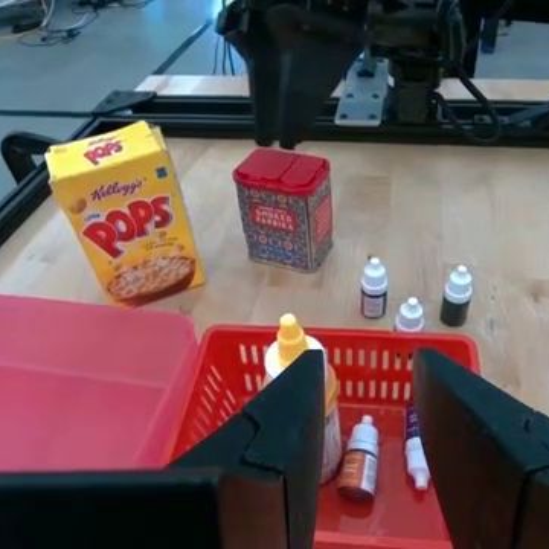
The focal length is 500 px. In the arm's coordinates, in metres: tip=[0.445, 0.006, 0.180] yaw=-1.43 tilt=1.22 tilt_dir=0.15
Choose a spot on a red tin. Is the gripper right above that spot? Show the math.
Red tin: at (281, 212)
Spot straight below the gripper: below the image
Error right in the image ≈ -0.043 m
Error up in the image ≈ 0.237 m
Image right, in the arm's axes = (cos(yaw), sin(yaw)) = (cos(-1.43), sin(-1.43)) = (0.140, -0.990)
Image up, in the arm's axes = (-sin(yaw), cos(yaw)) = (0.990, 0.140)
Move = error right × image right + error up × image up = -0.043 × (0.140, -0.990) + 0.237 × (0.990, 0.140) = (0.229, 0.076) m
Goal = tip + move = (0.445, 0.006) + (0.229, 0.076) = (0.674, 0.082) m
Distance to move = √(0.229² + 0.076²) = 0.241 m
Lined up (within 0.02 m)? 0.241 ≥ 0.02, so no
